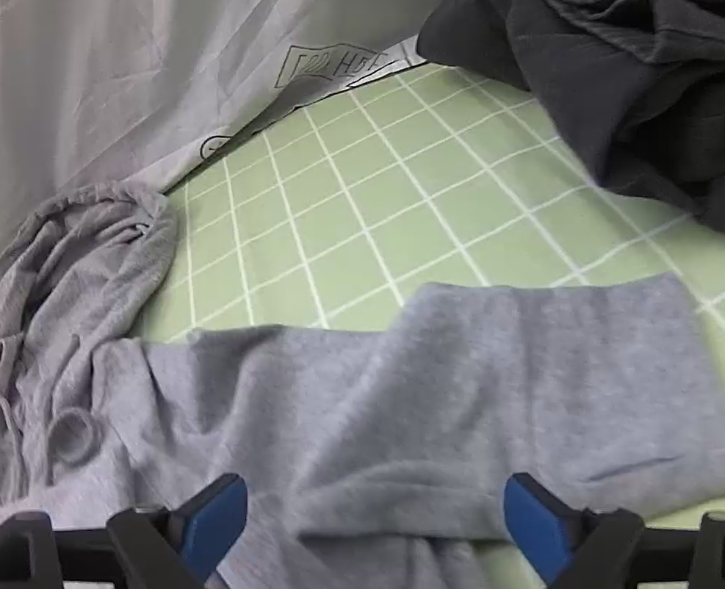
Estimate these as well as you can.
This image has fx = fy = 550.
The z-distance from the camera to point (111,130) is 0.411 m.
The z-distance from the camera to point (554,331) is 0.207 m.
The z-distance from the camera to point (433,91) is 0.375 m.
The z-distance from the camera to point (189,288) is 0.339 m.
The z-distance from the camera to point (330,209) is 0.329 m.
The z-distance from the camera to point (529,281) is 0.235 m.
